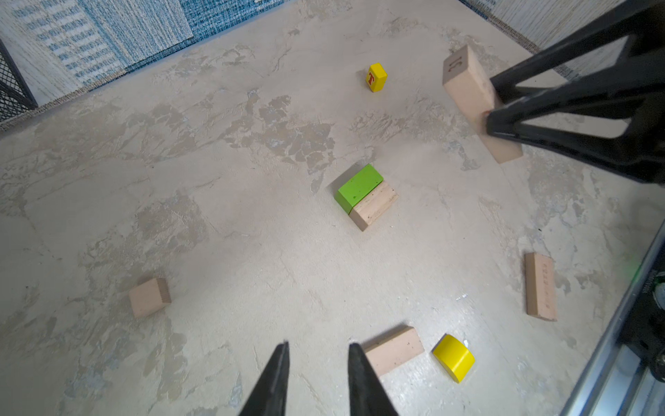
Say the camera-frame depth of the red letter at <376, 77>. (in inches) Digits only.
15.2
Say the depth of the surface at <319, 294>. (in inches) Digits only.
11.2
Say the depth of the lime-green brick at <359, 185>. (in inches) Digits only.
12.2
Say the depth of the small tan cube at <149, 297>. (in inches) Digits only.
10.0
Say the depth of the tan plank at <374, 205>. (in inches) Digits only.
11.8
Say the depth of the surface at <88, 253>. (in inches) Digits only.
11.2
